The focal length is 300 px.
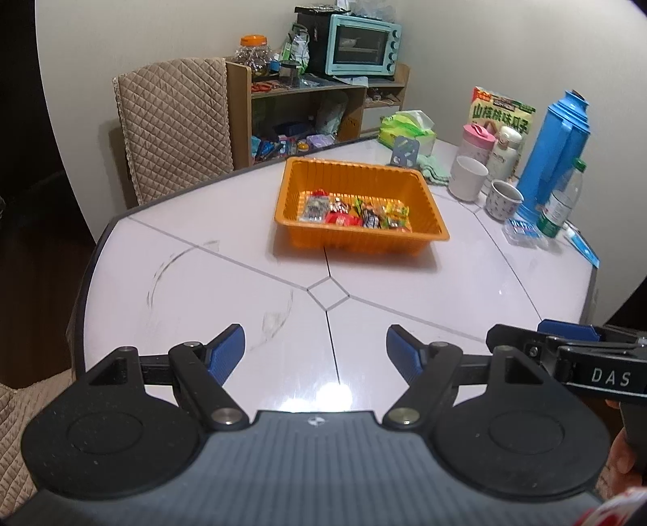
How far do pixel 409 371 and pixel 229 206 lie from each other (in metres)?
0.519

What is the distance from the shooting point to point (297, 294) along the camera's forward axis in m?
0.432

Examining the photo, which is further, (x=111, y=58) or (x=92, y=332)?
(x=111, y=58)

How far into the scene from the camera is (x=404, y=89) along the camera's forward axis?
1388 millimetres

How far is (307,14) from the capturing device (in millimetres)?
1025

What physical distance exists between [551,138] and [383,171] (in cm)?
42.4

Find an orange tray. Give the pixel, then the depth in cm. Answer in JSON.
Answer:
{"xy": [428, 202], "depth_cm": 52.0}

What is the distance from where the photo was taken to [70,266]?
1303 millimetres

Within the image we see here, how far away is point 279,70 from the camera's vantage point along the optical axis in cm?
105.4

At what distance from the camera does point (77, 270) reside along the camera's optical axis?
129.1 centimetres

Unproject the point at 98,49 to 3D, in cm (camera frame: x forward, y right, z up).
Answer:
(73.9, -85.6, 81.1)

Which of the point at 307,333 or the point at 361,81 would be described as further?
the point at 361,81

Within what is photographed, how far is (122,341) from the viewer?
344 mm

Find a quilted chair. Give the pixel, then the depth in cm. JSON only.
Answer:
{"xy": [174, 125], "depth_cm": 98.0}

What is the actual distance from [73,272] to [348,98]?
172.6 cm

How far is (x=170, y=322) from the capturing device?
1.235 ft

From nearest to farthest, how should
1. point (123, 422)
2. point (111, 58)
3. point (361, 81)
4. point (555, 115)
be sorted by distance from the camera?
point (123, 422)
point (555, 115)
point (111, 58)
point (361, 81)

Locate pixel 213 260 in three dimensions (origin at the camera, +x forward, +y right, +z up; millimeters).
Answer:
(464, -163, -7)

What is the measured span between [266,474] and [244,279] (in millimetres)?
413

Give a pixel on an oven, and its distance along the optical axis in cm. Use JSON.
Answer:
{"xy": [364, 44], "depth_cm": 118.7}
